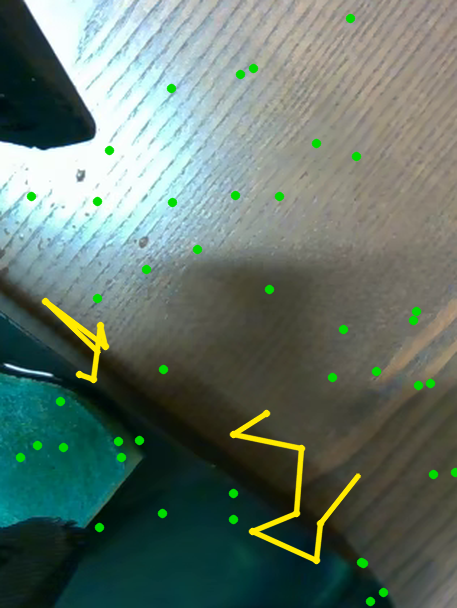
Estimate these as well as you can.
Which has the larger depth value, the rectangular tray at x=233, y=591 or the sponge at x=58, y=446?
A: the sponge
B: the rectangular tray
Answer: B
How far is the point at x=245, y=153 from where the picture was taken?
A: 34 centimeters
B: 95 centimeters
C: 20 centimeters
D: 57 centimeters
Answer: C
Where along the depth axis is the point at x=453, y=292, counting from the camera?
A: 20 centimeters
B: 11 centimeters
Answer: A
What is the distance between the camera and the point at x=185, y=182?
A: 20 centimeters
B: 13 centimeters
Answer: A
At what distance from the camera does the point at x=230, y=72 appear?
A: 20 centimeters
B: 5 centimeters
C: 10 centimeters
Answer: A
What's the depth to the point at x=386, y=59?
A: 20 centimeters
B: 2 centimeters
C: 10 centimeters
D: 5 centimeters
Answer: A
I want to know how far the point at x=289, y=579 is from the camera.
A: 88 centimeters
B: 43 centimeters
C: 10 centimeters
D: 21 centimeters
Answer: D
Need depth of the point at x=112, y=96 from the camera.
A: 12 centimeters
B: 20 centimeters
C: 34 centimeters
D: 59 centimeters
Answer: B
